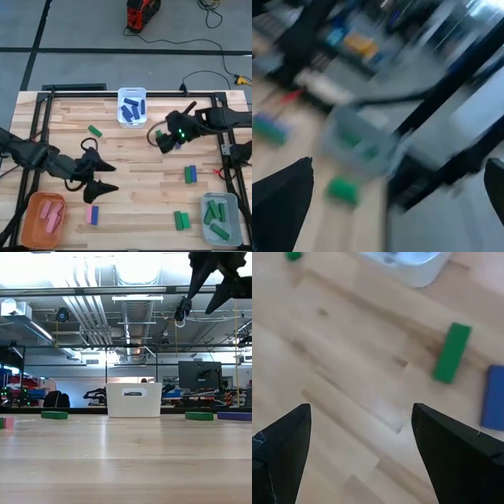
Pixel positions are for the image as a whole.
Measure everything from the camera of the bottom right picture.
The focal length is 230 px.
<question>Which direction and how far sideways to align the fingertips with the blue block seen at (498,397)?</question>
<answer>165 mm right</answer>
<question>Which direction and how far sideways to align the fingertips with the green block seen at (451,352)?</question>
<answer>120 mm right</answer>
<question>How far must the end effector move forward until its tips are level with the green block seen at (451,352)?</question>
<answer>176 mm</answer>
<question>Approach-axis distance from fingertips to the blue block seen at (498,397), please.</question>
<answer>139 mm</answer>
